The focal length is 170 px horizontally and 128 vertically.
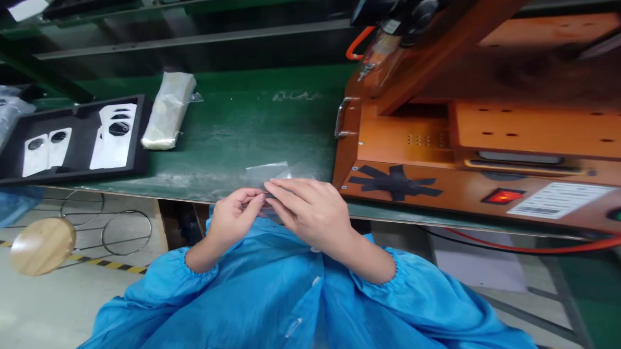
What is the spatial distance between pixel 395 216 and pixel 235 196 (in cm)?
29.4

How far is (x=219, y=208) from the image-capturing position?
0.217m

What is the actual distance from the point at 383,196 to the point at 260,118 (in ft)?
1.070

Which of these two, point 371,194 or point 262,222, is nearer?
point 371,194

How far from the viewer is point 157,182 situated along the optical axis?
0.289 meters

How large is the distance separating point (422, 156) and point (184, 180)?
411mm

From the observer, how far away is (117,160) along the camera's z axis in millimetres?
247

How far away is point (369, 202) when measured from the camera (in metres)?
0.399

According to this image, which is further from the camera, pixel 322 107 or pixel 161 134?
pixel 322 107

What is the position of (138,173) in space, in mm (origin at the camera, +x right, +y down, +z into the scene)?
(-401, -4, 288)

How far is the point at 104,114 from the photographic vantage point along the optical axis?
0.267 meters

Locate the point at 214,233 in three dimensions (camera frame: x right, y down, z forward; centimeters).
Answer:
(-13.5, 11.7, 21.4)

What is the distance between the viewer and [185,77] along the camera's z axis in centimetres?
35.8

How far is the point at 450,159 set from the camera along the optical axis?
305 mm

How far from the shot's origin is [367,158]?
0.282 m

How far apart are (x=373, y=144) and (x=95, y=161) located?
583 mm

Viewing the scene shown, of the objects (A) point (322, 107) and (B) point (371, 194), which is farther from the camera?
(A) point (322, 107)

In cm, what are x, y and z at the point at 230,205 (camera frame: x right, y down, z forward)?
(-11.3, 6.1, 22.3)

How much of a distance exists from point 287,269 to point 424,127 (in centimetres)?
35.1

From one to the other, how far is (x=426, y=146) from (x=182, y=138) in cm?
45.7

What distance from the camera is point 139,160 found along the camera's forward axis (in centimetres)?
29.1
